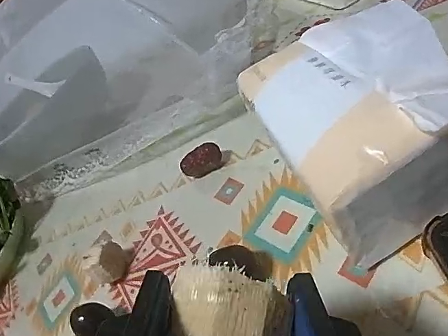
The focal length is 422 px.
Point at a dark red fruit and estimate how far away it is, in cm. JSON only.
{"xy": [202, 158], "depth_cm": 29.6}
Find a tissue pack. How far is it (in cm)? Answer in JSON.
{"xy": [374, 127], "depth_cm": 15.8}
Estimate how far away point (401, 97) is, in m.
0.159
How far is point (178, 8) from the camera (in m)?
0.361
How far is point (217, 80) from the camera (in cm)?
30.9
